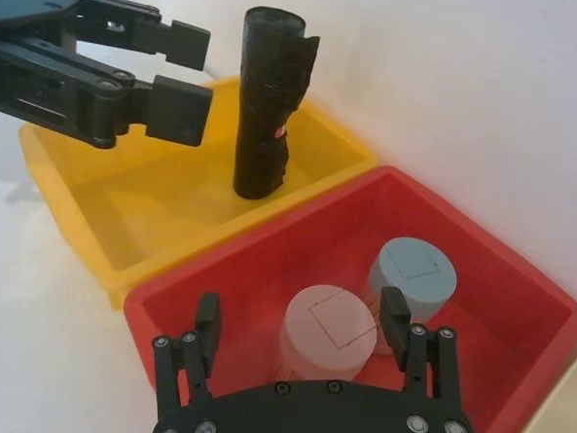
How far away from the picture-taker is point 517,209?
0.961ft

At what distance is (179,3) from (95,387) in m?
0.496

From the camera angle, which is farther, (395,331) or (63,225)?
(63,225)

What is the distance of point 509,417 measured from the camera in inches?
7.58

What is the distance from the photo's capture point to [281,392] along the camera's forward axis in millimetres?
112

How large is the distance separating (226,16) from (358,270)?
0.348 m

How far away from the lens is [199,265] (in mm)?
240

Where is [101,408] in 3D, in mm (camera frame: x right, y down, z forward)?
(-118, 121, 238)

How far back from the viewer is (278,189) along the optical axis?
0.373m

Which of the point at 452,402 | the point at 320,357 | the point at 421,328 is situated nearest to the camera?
the point at 452,402

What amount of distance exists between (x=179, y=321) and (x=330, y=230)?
0.435ft

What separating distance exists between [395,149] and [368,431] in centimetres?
28.8

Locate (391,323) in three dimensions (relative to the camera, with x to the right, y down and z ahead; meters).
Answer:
(0.041, 0.043, 0.154)

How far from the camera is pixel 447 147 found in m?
0.315

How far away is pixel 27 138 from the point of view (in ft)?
0.964

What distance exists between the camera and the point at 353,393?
0.364 ft

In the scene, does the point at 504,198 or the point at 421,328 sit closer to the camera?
the point at 421,328

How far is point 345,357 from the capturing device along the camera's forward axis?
18.9 centimetres

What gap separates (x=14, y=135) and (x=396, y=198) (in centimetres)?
39.1

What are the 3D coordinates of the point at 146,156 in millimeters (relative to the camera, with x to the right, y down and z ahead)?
(-143, -61, 381)

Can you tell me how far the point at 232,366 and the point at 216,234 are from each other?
92 millimetres

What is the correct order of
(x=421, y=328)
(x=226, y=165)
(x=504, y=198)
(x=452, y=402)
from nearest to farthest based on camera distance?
(x=452, y=402) → (x=421, y=328) → (x=504, y=198) → (x=226, y=165)

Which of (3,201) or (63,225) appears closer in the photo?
(63,225)
